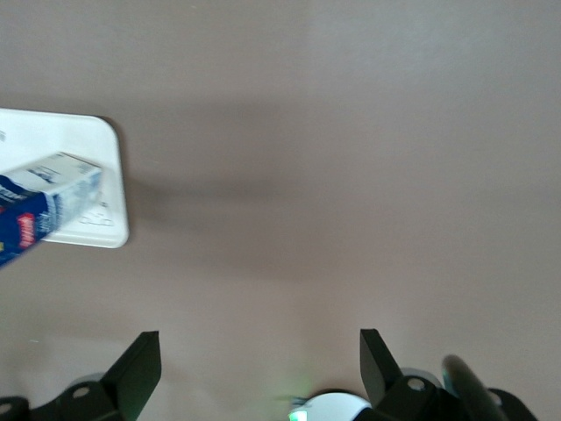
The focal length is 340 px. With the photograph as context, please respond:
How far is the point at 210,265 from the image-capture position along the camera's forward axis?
0.58m

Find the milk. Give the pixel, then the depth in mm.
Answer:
(35,220), 418 mm

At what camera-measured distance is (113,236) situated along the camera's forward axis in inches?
22.56

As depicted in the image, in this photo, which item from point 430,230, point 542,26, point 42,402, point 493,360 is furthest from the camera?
point 42,402

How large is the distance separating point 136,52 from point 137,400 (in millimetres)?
467

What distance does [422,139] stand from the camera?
46.7cm

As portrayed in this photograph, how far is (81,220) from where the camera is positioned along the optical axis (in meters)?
0.57

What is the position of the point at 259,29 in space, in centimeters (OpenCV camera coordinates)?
(-2.9, -23.6, 43.6)

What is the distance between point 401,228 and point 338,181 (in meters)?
0.12

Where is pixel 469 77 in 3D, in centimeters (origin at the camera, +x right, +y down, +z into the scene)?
(24.0, -17.2, 43.2)

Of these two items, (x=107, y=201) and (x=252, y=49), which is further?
(x=107, y=201)

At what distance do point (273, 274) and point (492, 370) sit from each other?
43.5 cm

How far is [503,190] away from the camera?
48.3 cm

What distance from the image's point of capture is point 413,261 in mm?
540

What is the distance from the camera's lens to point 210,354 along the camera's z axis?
658 millimetres

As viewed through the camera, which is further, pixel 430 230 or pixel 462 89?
pixel 430 230

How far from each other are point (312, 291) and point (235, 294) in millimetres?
136

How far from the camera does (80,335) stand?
2.214 feet
